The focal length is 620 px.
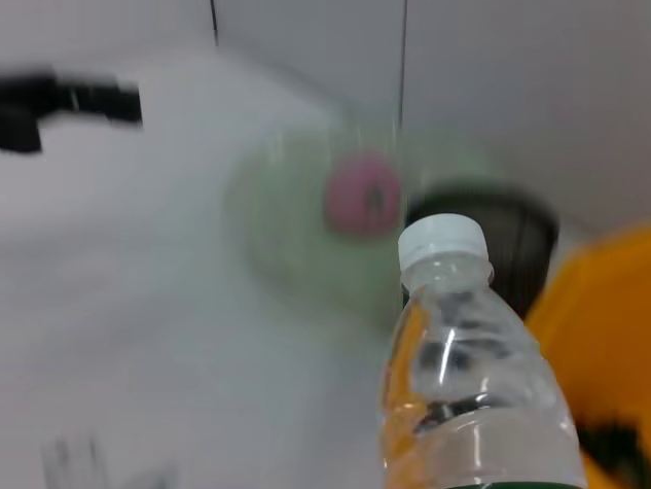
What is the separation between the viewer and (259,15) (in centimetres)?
81.5

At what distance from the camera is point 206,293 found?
1.633 feet

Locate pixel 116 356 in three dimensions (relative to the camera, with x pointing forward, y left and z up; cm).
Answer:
(43.9, 14.5, -7.8)

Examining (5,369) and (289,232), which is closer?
(5,369)

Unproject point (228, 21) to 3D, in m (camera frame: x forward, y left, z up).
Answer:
(0.885, 0.136, 0.315)

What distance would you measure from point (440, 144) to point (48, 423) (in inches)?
17.03

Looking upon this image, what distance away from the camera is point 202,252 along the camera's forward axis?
547 mm

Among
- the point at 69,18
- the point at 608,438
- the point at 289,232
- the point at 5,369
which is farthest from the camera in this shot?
the point at 69,18

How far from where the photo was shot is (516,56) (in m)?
0.522

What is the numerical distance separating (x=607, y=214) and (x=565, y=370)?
0.804ft

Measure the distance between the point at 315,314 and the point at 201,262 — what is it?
12.4 cm

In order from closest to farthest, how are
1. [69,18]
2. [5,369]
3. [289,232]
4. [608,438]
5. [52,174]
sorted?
[608,438]
[5,369]
[289,232]
[52,174]
[69,18]

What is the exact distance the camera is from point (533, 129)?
1.761 ft

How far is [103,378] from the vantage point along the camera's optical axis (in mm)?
421

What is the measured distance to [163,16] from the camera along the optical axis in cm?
88.2

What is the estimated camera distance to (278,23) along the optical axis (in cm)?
78.6

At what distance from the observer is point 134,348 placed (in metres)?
0.445

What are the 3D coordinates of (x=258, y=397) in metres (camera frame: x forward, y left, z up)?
(0.401, 0.043, -0.098)

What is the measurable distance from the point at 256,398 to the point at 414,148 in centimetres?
34.6

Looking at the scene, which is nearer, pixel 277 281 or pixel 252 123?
pixel 277 281

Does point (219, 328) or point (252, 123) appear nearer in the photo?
point (219, 328)

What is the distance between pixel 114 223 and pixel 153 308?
0.143 m

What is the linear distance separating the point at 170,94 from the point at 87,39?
122 millimetres
